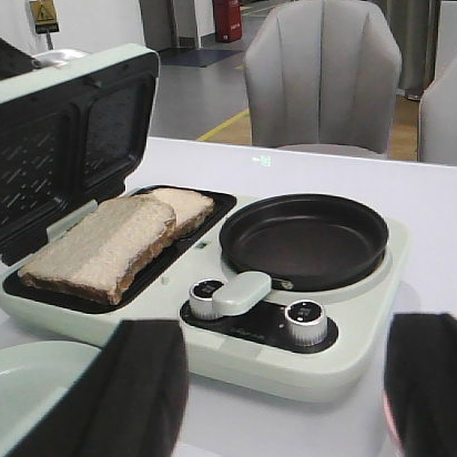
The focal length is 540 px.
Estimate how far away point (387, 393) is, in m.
0.103
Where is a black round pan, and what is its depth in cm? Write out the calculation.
Pixel: (316, 242)
Opposite edges: (221, 242), (386, 242)
Apparent size = 386 - 221 = 165 px
Physical size ≈ 15.6 cm
Distance from the camera = focal length · physical size / apparent size = 540 · 15.6 / 165 = 51.1 cm
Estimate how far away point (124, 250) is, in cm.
49.9
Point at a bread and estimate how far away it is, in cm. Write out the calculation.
Pixel: (94, 261)
Opposite edges: (61, 292), (162, 202)
Apparent size = √((162 - 61)² + (292 - 202)²) = 135 px
Physical size ≈ 13.3 cm
Distance from the camera = focal length · physical size / apparent size = 540 · 13.3 / 135 = 53.2 cm
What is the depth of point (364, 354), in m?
0.401
